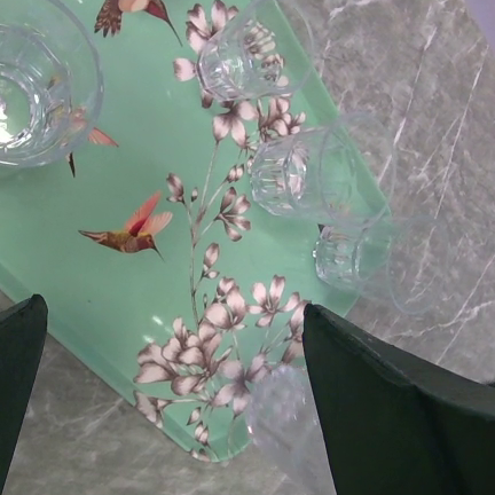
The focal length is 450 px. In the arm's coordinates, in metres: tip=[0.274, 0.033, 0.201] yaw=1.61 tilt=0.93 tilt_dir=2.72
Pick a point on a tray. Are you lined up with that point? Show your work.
Tray: pixel (183, 323)
Where the gripper would land, going straight down: (46, 264)
Gap right in the picture ~ 0.109 m
Gap up in the picture ~ -0.052 m
Picture right, in the arm's axes = (cos(yaw), sin(yaw)) = (cos(1.61), sin(1.61)) = (-0.039, 0.999)
Picture up, in the arm's axes = (-sin(yaw), cos(yaw)) = (-0.999, -0.039)
Move = gap right * picture right + gap up * picture up = 0.109 * (-0.039, 0.999) + (-0.052) * (-0.999, -0.039) = (0.048, 0.111) m
New position = tip + move = (0.274, 0.033) + (0.048, 0.111) = (0.322, 0.144) m
Distance to move = sqrt(0.048**2 + 0.111**2) = 0.121 m
Lined up (within 0.02 m)? 0.121 >= 0.02, so no
